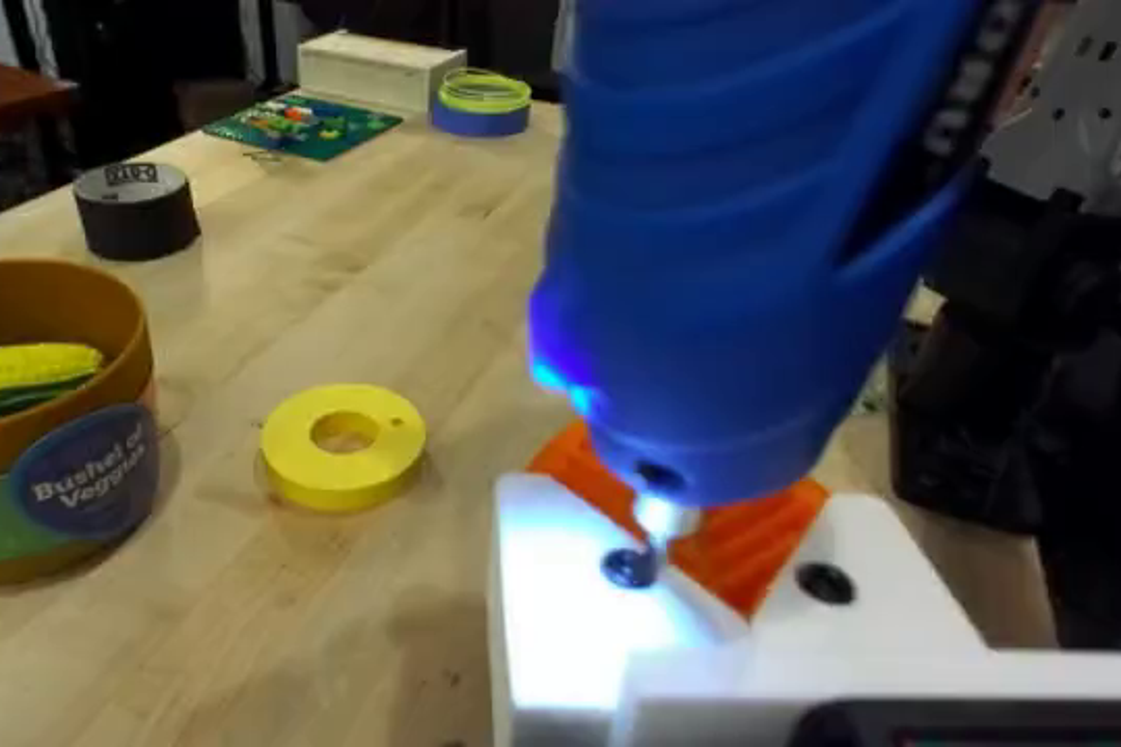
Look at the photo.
Operator: Figure out whether the black tape roll at (138, 206) or the green board at (299, 127) is nearer the camera.
Robot: The black tape roll
Operator: How wide is the black tape roll at (138, 206) where the fingers would close on it? Round it.
Robot: Roughly 3 in
Operator: What's the camera depth reading for the bucket at (1, 490)? Round it.
Robot: Roughly 12 in
